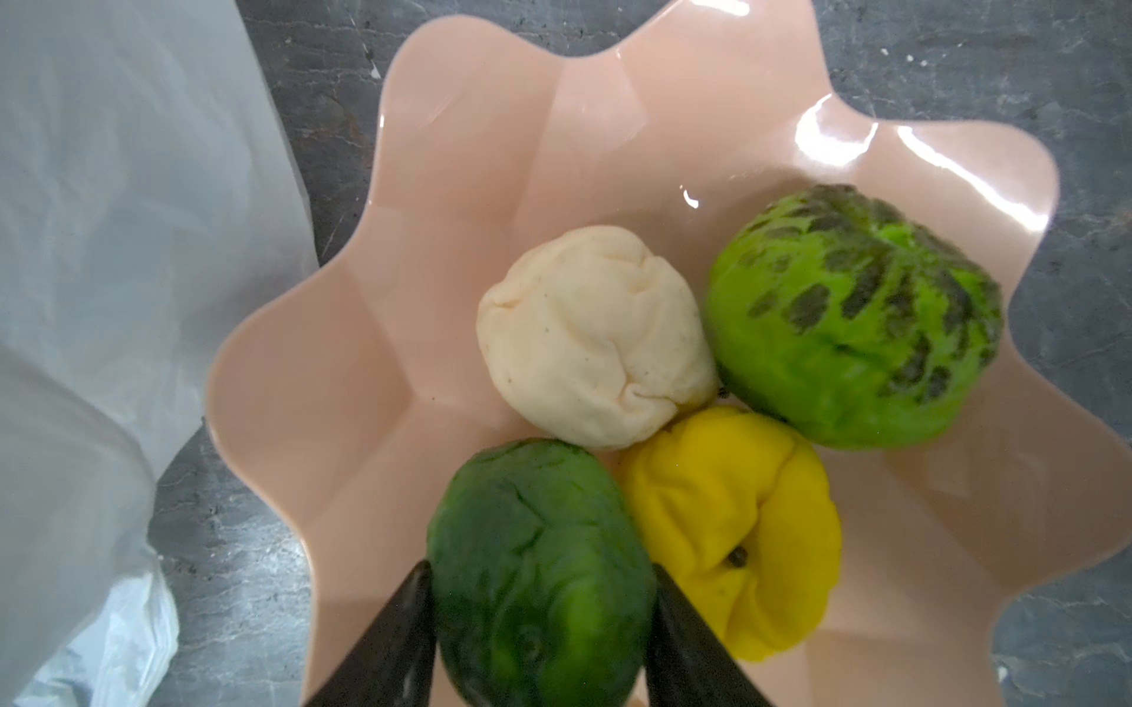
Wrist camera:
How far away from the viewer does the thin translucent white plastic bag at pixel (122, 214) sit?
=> 0.159 m
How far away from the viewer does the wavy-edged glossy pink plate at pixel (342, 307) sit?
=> 0.113 m
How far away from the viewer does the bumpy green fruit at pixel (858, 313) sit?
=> 0.098 m
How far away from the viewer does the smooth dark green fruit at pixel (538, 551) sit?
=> 0.077 m
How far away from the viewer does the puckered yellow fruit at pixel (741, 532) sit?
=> 0.107 m
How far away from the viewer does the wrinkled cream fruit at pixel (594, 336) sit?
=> 0.104 m
